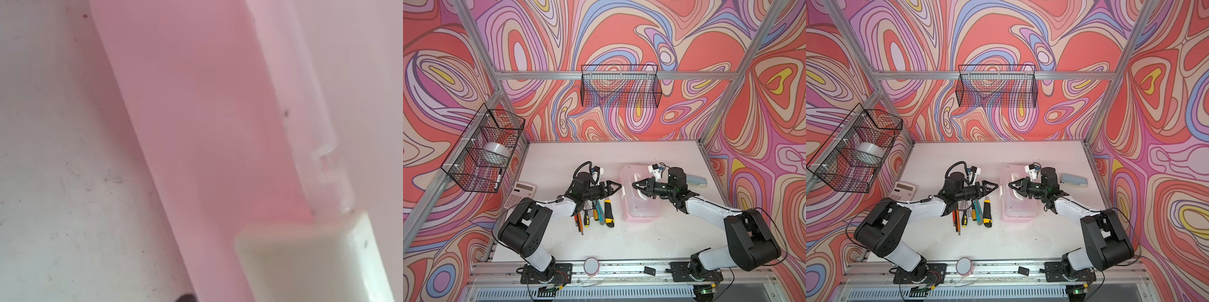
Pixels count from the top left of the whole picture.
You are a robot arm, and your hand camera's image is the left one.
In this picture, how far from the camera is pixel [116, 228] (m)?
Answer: About 0.198 m from the camera.
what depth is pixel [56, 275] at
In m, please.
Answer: Maybe 0.184 m.
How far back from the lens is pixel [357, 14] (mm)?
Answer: It's about 98 mm away.
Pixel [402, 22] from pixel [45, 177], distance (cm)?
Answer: Close to 14.4 cm.
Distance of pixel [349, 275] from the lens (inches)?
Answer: Pixel [349, 275] sits about 4.6 in away.
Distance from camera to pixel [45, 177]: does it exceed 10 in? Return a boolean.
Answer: false
